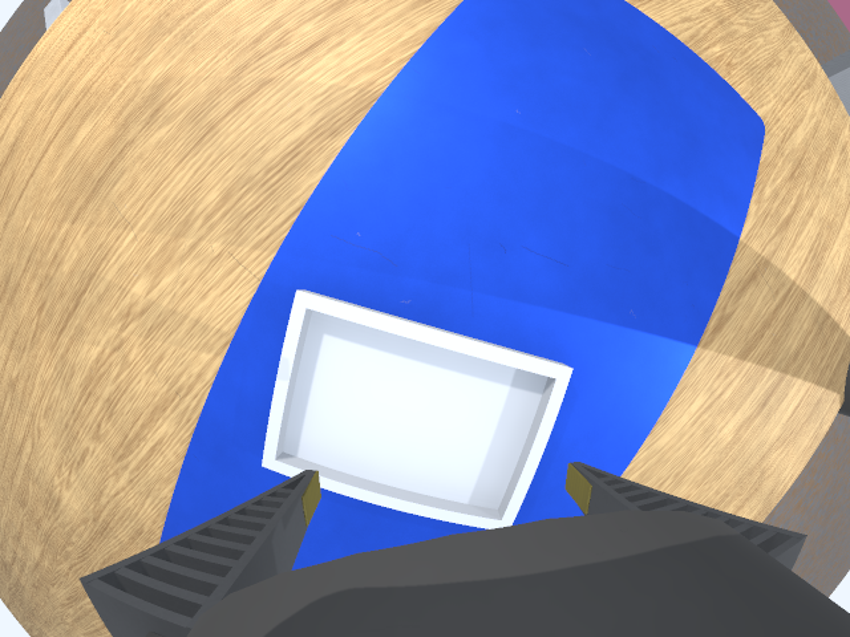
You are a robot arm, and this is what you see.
Operator: What translation, sideways and vertical only, points the jaws at the tray located at [409, 413]?
Robot: 13 millimetres to the left, then 0 millimetres up
Operator: Is point [327, 255] less than 300 millimetres from where the fingers end?
A) No
B) Yes
Robot: B)
Operator: Gripper-frame vertical error to point [243, 138]?
A) 159 millimetres down
B) 159 millimetres up
Robot: B)
Operator: Please say distance from gripper finger tip until point [380, 385].
A) 49 millimetres
B) 86 millimetres
Robot: B)
Operator: The tray located at [409, 413] — how far ahead of the fingertips along the approach axis?
A) 80 millimetres
B) 117 millimetres
Robot: A)
Operator: Ignoring left-right and up-down, how far ahead of the fingers along the approach axis is point [243, 138]?
A) 183 millimetres
B) 390 millimetres
C) 86 millimetres
D) 832 millimetres
Robot: C)
Operator: How far laterally do the gripper fingers have to travel to be aligned with point [243, 138]?
A) 114 millimetres to the left
B) 114 millimetres to the right
Robot: A)
